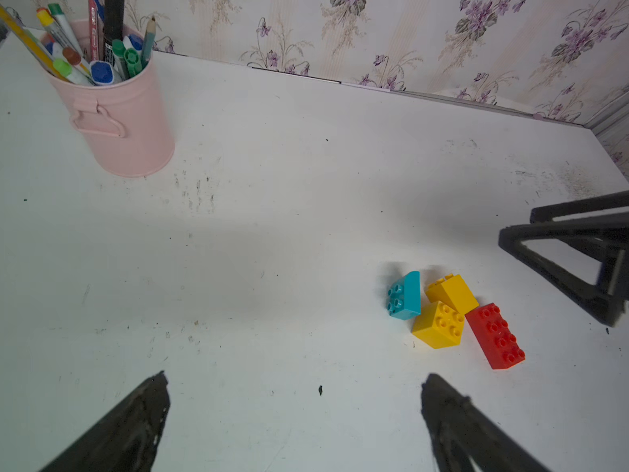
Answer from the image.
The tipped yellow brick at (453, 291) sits 31.4 centimetres from the camera.
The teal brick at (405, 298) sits 30.0 centimetres from the camera.
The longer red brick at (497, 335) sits 31.5 centimetres from the camera.
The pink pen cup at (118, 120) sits 26.2 centimetres from the camera.
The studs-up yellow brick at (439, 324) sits 28.2 centimetres from the camera.
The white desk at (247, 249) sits 31.9 centimetres from the camera.
